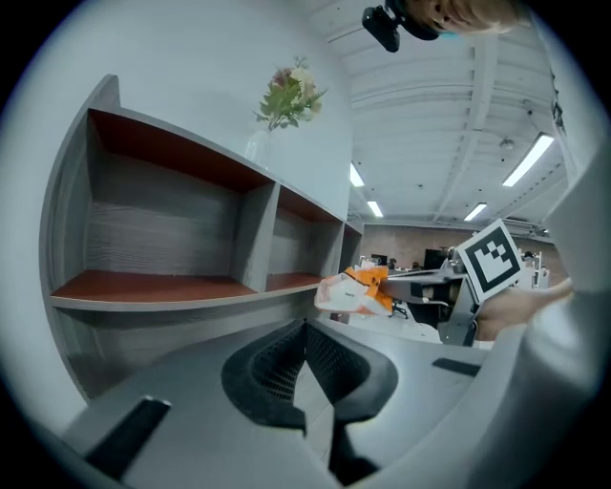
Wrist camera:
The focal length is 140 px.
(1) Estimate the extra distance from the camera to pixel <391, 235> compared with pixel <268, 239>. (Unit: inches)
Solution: around 170.6 inches
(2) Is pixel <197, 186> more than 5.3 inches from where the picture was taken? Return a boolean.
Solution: true
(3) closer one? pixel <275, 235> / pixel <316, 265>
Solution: pixel <275, 235>
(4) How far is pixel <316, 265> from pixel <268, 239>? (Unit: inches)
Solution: around 12.7 inches
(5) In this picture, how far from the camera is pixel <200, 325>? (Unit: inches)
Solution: around 10.4 inches
